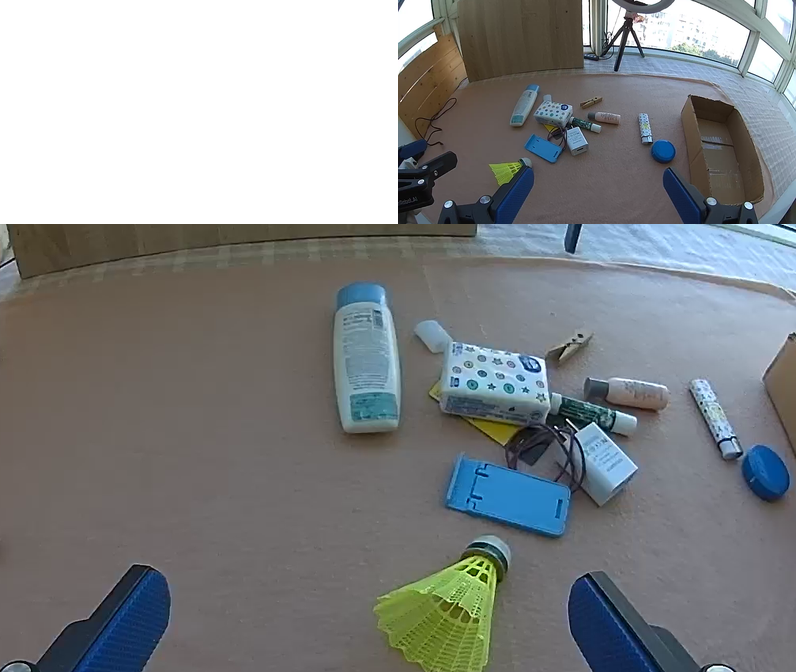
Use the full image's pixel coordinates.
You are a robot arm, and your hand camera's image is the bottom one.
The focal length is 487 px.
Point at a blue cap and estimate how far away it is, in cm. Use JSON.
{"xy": [766, 473], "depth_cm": 29.7}
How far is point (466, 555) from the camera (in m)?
0.26
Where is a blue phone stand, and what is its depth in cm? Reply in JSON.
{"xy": [507, 496], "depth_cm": 29.4}
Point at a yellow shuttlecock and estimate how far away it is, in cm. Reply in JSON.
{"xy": [443, 618], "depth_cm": 21.2}
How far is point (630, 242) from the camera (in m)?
0.54
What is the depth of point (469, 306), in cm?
42.5
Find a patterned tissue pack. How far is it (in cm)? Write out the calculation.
Location: (495, 381)
Endpoints: (440, 377), (551, 392)
Size in the image = √((551 - 440)² + (392 - 377)²) = 112 px
True size ≈ 7.8 cm
Depth = focal length · true size / size in the image = 487 · 7.8 / 112 = 33.9 cm
